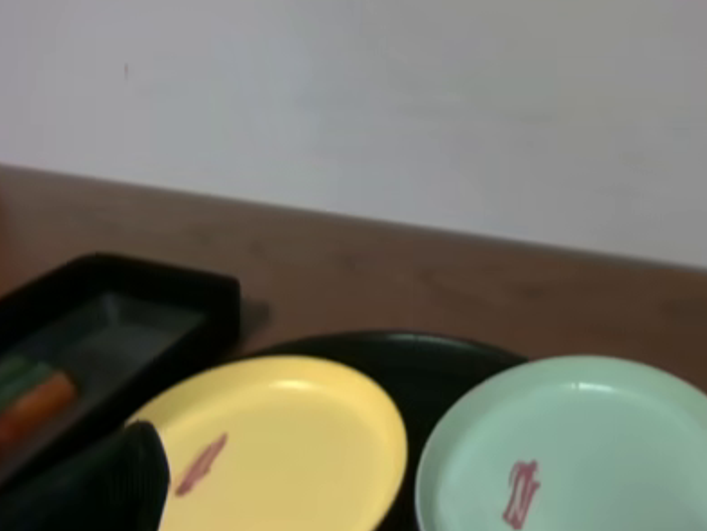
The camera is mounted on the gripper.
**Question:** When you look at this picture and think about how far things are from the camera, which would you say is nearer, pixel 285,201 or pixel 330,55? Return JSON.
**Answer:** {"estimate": "pixel 330,55"}

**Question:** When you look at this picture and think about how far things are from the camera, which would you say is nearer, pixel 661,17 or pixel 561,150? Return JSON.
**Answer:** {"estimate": "pixel 661,17"}

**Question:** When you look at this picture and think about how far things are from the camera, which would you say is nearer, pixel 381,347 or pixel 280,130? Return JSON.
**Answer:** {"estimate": "pixel 381,347"}

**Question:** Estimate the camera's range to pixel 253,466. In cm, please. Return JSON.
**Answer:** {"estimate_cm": 38.0}

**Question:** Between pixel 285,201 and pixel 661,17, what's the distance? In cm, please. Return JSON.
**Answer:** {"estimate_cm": 47.9}

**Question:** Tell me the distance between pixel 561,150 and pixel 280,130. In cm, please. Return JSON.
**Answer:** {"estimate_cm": 33.8}

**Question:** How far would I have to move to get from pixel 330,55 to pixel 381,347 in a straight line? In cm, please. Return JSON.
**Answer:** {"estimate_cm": 35.2}

